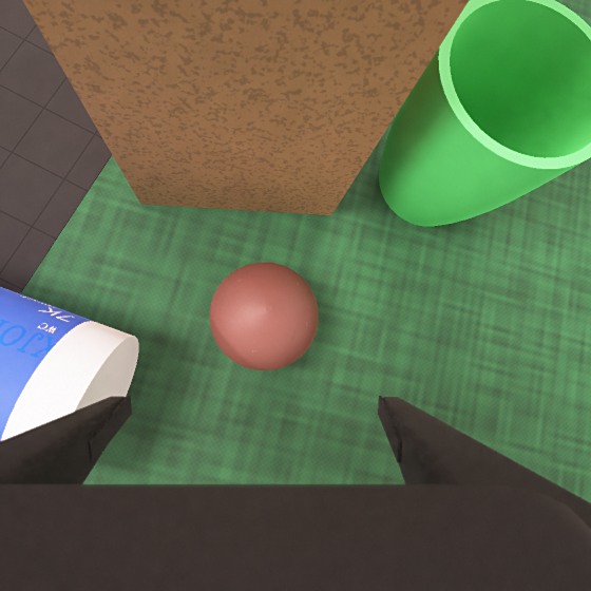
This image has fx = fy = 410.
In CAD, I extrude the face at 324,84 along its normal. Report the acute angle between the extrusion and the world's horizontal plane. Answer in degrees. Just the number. 0
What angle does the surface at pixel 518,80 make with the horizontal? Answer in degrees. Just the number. 88
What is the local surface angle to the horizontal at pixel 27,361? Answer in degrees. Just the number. 26
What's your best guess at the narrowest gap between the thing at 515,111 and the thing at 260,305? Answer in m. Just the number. 0.058
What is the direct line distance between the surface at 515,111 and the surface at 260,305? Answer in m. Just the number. 0.137
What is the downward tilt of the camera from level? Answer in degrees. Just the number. 77
